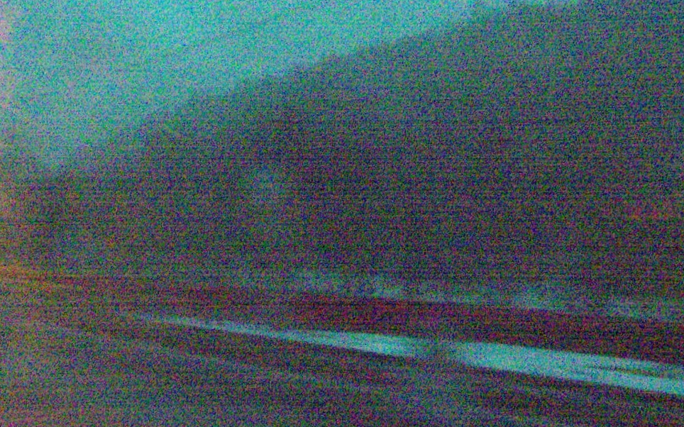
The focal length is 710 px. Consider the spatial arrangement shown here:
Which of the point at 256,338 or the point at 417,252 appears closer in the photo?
the point at 256,338

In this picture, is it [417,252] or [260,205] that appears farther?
[417,252]

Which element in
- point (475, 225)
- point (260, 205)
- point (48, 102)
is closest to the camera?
point (48, 102)

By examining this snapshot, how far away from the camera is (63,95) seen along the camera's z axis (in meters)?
3.09

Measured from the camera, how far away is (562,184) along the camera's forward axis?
222 ft

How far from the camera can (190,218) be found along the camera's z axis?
63685 mm

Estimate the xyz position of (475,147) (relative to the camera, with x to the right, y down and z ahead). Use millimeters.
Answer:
(14658, -7076, 78335)

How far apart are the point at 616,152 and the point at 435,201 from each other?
18.6 meters

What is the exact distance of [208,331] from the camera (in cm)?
4601

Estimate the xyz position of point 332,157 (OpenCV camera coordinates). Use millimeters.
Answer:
(-798, -4425, 57614)

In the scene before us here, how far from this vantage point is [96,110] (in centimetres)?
295

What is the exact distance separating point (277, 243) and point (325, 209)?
17.4 feet

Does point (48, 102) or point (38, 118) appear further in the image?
point (38, 118)

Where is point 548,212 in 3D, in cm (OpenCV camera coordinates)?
(1955, -13, 6817)

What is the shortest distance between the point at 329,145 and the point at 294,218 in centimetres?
708

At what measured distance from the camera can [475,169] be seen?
76440 millimetres

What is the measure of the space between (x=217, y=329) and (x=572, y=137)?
133ft

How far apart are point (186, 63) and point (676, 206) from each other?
61.0 meters

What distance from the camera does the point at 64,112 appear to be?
10.4 feet

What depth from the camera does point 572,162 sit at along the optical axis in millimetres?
68978

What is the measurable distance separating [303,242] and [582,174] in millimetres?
28777

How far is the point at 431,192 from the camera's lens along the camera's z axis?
77.9 m

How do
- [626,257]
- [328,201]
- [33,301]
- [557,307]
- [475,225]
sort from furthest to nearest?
[475,225] > [626,257] > [328,201] > [33,301] > [557,307]
